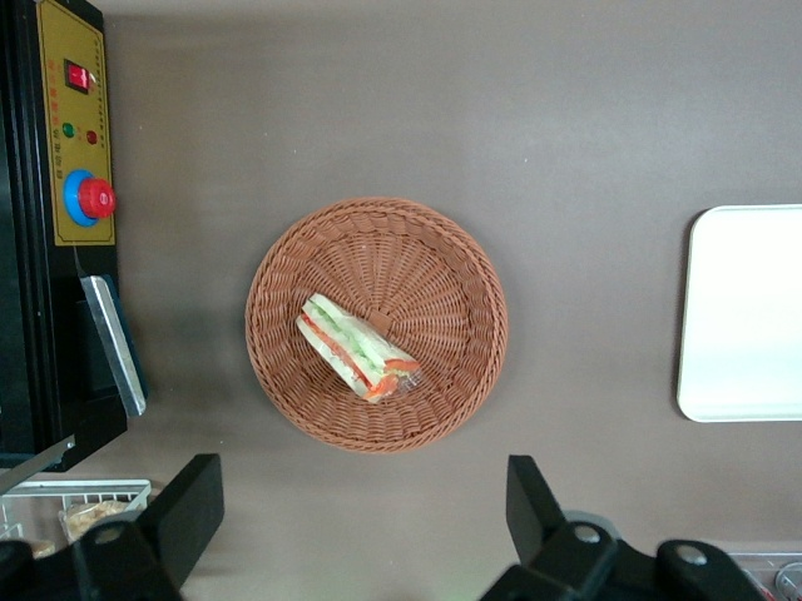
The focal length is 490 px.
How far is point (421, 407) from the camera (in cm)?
58.8
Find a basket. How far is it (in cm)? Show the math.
Pixel: (376, 238)
Endpoints: (246, 325), (508, 325)
Size in pixels = 508 - 246 = 262 px
True size ≈ 29.1 cm
Distance from the camera = focal length * true size / size in pixels = 490 * 29.1 / 262 = 54.4 cm
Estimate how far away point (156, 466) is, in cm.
63.5
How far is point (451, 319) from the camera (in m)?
0.579
